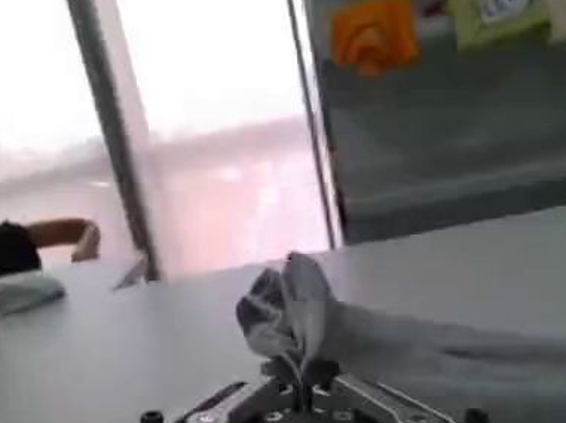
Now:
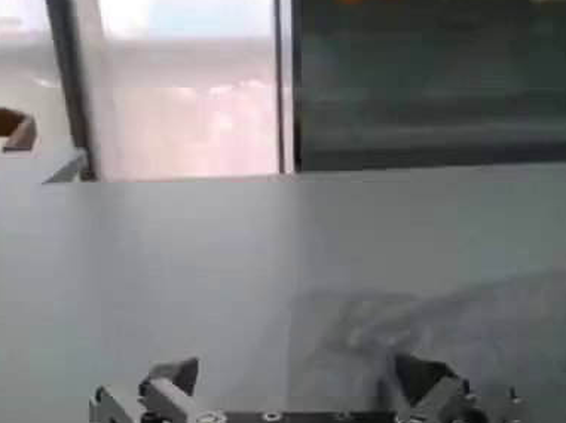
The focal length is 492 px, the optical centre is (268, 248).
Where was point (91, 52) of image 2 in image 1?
[142, 159]
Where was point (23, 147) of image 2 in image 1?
[91, 254]
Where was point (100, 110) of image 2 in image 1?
[154, 208]
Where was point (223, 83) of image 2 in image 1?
[264, 166]
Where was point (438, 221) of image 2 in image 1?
[490, 278]
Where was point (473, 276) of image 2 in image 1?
[532, 331]
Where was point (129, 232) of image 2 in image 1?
[197, 326]
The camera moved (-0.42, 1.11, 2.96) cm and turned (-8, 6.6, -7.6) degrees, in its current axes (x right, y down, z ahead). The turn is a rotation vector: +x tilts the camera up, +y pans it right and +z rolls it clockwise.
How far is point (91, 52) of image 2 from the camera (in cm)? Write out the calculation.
Match in image 1: (142, 159)
Lens distortion: small
Without the rotation = (142, 159) rotated by (8, -6.6, 7.6) degrees = (92, 60)
Shift in y = 60 − 52 = 8 px, too small to triangulate
Depth ≈ 162.8 cm
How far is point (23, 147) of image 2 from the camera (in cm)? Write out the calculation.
Match in image 1: (91, 254)
Lens distortion: small
Without the rotation = (91, 254) rotated by (8, -6.6, 7.6) degrees = (27, 155)
Shift in y = 155 − 147 = 8 px, too small to triangulate
Depth ≈ 130.7 cm
